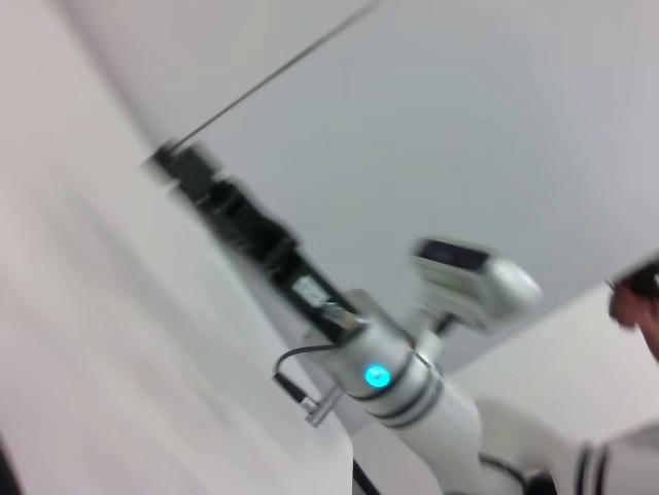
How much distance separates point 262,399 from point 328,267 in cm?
16.3

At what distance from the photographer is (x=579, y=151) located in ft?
2.04

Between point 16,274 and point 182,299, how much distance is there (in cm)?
17.2

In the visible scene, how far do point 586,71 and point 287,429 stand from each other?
0.42 metres

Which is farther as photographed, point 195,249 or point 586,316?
point 586,316

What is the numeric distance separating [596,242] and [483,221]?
5.09 inches

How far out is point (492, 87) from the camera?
22.81 inches

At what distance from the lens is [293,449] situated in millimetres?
524

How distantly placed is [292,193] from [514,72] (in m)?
0.23

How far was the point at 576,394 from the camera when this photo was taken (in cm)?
124.0

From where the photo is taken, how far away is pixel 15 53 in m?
0.52

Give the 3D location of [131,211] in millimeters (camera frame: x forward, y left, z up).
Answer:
(533, 162, 33)

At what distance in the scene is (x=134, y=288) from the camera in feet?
1.51

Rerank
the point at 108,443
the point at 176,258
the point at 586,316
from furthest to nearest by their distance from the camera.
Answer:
the point at 586,316
the point at 176,258
the point at 108,443

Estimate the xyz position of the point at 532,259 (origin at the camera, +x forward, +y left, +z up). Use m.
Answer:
(0.653, -0.218, -0.009)

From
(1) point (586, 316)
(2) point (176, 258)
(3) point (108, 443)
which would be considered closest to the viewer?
(3) point (108, 443)

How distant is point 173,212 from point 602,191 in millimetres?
429

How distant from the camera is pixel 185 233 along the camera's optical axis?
24.00 inches

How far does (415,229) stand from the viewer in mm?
625

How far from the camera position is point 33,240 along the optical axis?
0.39 m

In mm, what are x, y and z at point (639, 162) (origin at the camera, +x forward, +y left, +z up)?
(632, -316, 88)

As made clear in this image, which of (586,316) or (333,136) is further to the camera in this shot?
(586,316)

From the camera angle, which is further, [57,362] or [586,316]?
[586,316]
